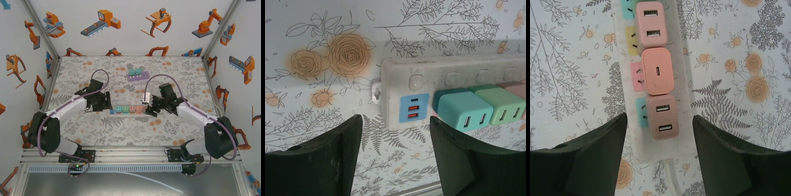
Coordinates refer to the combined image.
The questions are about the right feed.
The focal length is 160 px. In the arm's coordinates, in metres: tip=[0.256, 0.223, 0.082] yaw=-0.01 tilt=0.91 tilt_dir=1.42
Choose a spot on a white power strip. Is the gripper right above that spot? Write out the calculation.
White power strip: at (685, 94)
Where the gripper would land: (659, 117)
Offset right in the picture ≈ 0.039 m
Offset up in the picture ≈ 0.024 m
Picture right, in the arm's axes = (cos(yaw), sin(yaw)) = (cos(-0.01), sin(-0.01)) = (1.000, -0.010)
Picture up, in the arm's axes = (-sin(yaw), cos(yaw)) = (0.010, 1.000)
Move = offset right × picture right + offset up × picture up = 0.039 × (1.000, -0.010) + 0.024 × (0.010, 1.000) = (0.039, 0.024) m
Goal = tip + move = (0.256, 0.223) + (0.039, 0.024) = (0.295, 0.247) m
Distance to move = √(0.039² + 0.024²) = 0.046 m
Lined up (within 0.02 m)? 0.046 ≥ 0.02, so no
